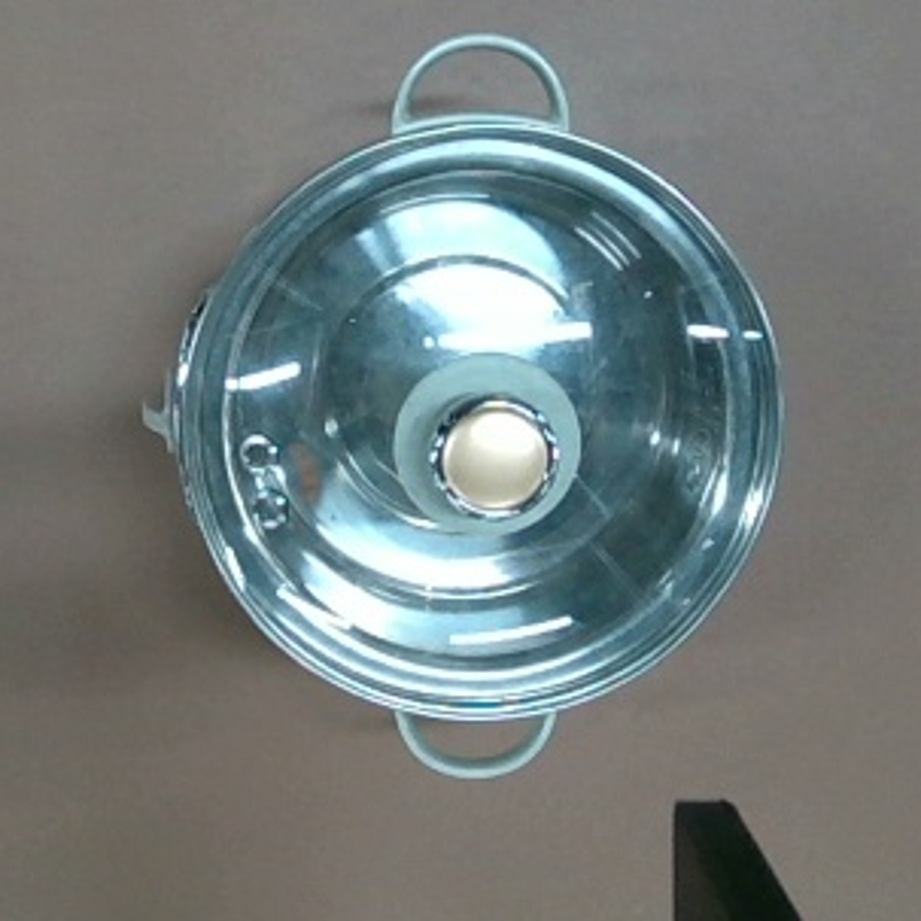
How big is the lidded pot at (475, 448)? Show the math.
Actual size: about 24.0 cm
Opposite edges: (272, 636), (691, 208)
Apparent size = sqrt((691 - 272)^2 + (636 - 208)^2) = 599 px
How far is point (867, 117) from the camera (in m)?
0.589
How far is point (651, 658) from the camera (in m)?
0.484
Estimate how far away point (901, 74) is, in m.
0.586
